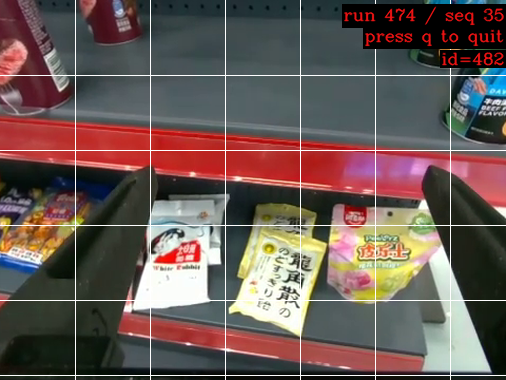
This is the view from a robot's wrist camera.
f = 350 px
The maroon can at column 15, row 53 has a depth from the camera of 11.4 in.
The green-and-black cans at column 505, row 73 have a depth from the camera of 9.3 in.
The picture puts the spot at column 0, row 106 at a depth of 13.1 in.
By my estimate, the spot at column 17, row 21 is 11.0 in from the camera.
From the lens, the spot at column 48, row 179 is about 34.5 in away.
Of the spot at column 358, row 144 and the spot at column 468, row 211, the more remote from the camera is the spot at column 358, row 144.
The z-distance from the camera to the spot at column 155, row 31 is 19.4 in.
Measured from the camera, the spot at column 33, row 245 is 28.3 in away.
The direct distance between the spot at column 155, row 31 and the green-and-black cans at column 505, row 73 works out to 16.8 in.
